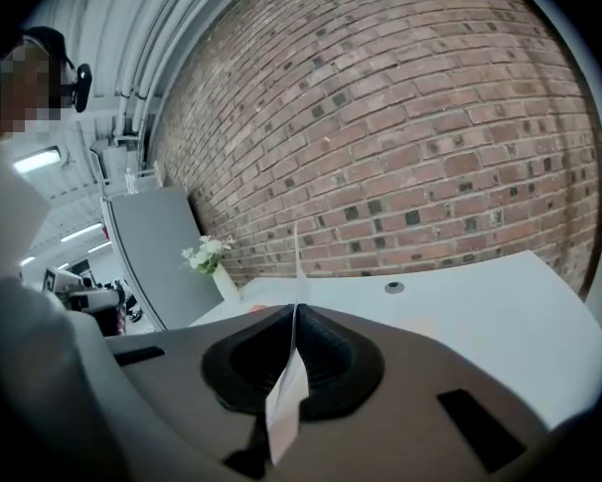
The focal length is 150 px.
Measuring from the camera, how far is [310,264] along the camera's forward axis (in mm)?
645

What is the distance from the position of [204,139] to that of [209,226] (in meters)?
0.584

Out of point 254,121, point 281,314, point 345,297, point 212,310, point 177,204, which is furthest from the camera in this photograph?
point 177,204

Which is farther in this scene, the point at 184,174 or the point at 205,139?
the point at 184,174

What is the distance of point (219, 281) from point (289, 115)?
0.719 meters

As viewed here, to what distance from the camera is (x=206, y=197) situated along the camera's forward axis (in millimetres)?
873

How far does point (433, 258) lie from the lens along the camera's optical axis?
39.1cm

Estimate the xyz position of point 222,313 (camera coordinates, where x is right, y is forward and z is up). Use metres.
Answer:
(-0.353, 0.595, -0.330)

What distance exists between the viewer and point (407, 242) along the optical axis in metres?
0.420

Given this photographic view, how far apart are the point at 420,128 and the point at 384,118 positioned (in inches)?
4.09

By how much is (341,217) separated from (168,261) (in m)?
1.005

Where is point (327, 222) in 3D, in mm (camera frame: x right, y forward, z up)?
(95, 533, 68)

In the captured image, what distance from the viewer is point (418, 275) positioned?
39.8 cm

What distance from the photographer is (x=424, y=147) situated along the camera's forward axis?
29.9 cm

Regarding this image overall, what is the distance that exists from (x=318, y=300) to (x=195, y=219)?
1.159 metres

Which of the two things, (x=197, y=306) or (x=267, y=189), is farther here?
(x=197, y=306)

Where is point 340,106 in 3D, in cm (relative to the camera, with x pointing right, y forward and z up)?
(12.3, 35.6, 41.0)

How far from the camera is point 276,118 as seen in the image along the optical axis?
1.518 feet

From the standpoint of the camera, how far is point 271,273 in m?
0.804

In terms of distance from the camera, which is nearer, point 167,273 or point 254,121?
point 254,121

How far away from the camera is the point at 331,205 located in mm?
501

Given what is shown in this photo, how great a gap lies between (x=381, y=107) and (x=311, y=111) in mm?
224

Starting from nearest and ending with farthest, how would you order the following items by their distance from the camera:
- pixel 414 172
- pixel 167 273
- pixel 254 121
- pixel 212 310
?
pixel 414 172 → pixel 254 121 → pixel 212 310 → pixel 167 273
